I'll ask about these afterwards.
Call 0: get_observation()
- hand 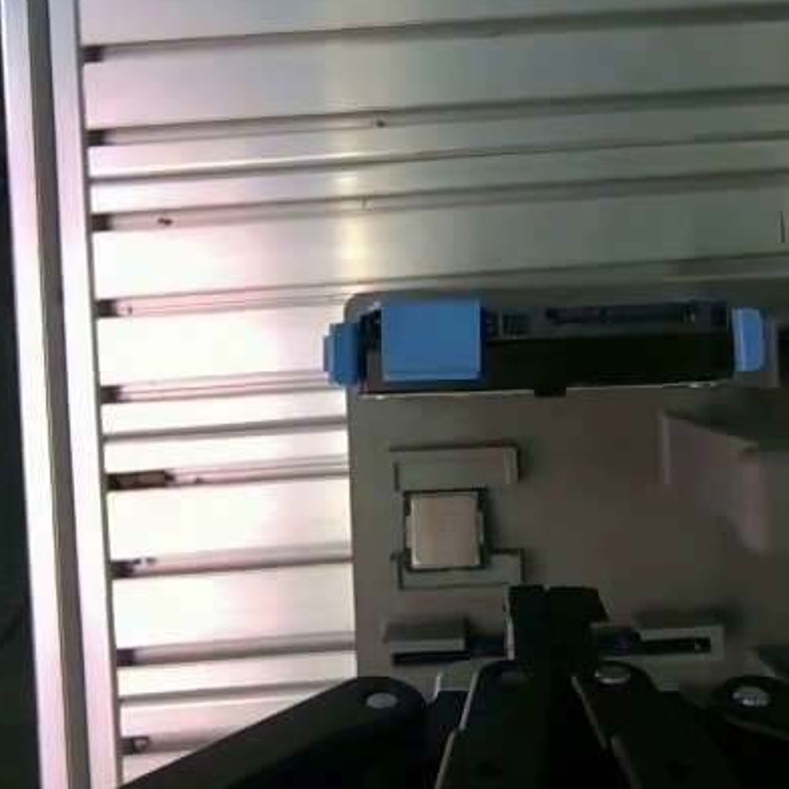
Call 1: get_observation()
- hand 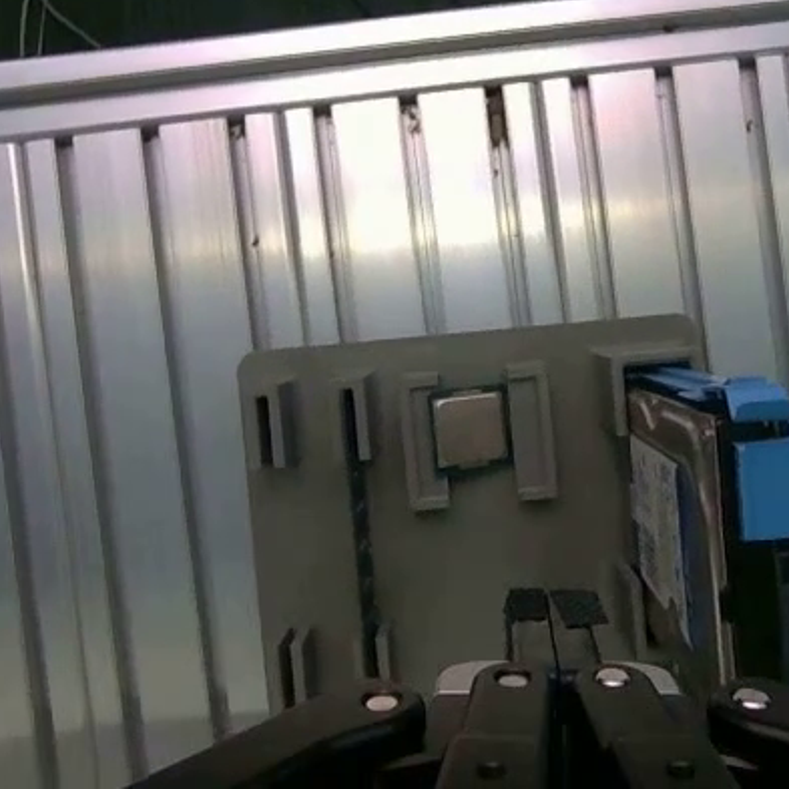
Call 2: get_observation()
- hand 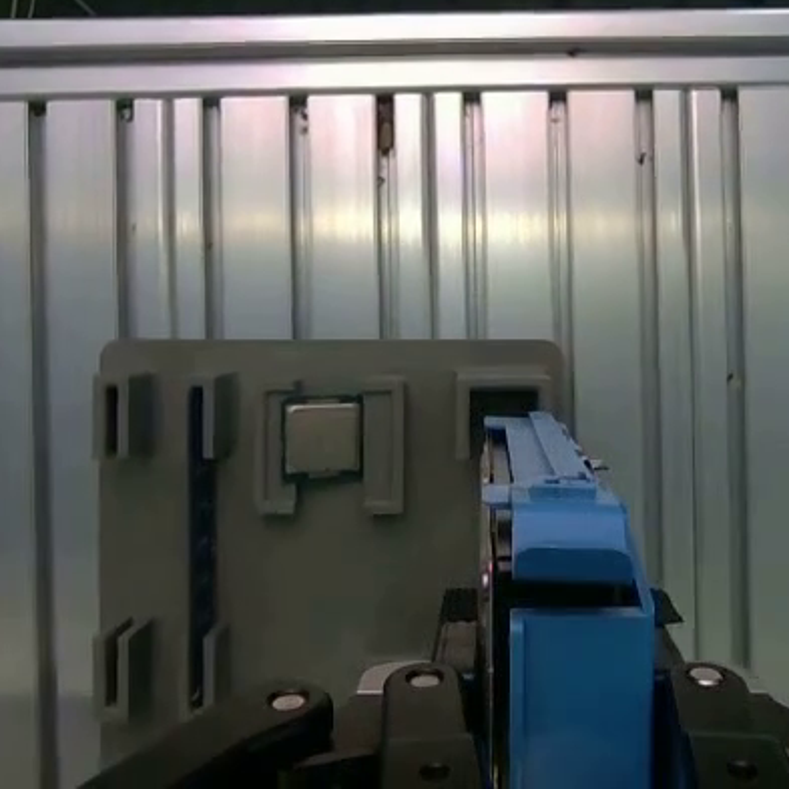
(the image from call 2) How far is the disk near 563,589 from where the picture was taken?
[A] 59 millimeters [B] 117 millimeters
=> B
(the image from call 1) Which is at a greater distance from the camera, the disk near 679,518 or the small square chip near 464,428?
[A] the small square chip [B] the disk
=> A
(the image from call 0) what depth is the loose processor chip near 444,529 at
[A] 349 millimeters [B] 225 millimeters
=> A
